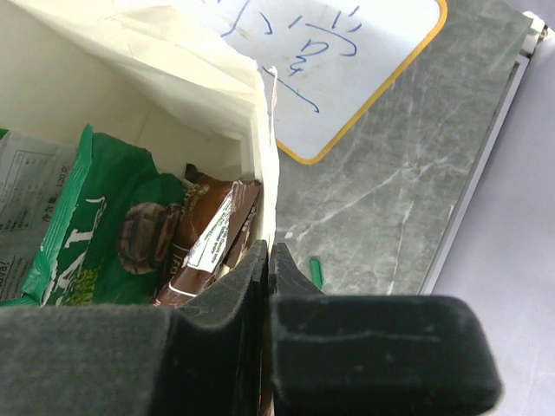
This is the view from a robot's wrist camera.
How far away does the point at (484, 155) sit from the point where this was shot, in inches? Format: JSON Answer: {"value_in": 18}
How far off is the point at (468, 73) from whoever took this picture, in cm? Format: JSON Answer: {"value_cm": 44}
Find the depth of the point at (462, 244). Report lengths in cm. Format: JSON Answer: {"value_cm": 48}
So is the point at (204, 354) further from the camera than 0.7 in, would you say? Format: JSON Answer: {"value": true}
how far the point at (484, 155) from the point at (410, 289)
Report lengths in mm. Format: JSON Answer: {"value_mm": 211}
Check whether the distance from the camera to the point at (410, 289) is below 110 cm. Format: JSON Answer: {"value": true}
